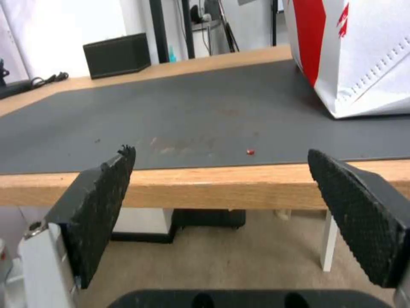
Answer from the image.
What's the camera's distance to the point at (387, 116)?
=> 10 inches
Which one's nearer, the point at (86, 46) or the tiny red fragment near (250, 152)?
=> The tiny red fragment near (250, 152)
The point at (279, 73) vs the point at (311, 181): is the first one nearer the camera? Reply YES or NO.
=> NO
The point at (178, 87) and the point at (339, 87): which one is nearer to the camera?
=> The point at (339, 87)
What's the z-distance of the point at (293, 68) from the camera?
=> 18 inches
how far away is the tiny red fragment near (250, 152) from the point at (339, 87)
=> 5 inches
